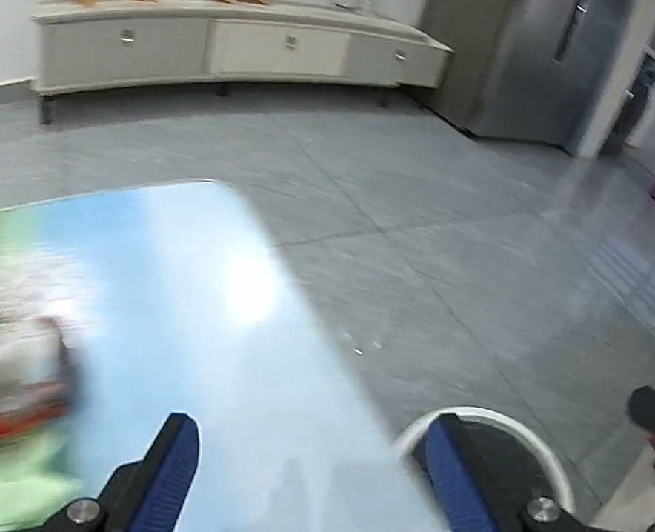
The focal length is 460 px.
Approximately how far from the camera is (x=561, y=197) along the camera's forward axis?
1957mm

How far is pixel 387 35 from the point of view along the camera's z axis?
186.8 cm

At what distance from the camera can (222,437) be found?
0.23 meters

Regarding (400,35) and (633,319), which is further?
(400,35)

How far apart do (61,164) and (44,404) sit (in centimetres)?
126.3

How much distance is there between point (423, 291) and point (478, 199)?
67.5cm

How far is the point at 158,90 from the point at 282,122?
0.57 meters

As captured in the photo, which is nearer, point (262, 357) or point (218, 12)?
point (262, 357)

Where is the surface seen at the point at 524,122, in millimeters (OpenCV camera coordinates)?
(1058, -787, 2214)

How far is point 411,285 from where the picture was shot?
1137 millimetres

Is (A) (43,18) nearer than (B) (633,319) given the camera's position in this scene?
Yes

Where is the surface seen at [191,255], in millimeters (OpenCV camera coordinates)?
(-101, -9, 330)

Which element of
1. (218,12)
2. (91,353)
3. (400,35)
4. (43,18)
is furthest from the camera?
(400,35)

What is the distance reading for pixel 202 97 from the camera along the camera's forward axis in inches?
69.46

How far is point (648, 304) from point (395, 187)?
1.10 meters

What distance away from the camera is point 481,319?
1.11 meters

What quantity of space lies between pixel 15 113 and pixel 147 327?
5.574 feet

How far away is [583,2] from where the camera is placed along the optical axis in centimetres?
176.0

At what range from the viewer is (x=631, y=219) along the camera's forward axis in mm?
2093

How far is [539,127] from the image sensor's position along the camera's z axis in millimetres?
2301

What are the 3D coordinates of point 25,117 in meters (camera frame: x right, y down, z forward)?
(-1.133, -0.590, 1.386)

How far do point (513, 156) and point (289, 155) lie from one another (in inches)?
50.58

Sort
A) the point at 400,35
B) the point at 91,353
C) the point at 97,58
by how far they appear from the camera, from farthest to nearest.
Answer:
the point at 400,35
the point at 97,58
the point at 91,353
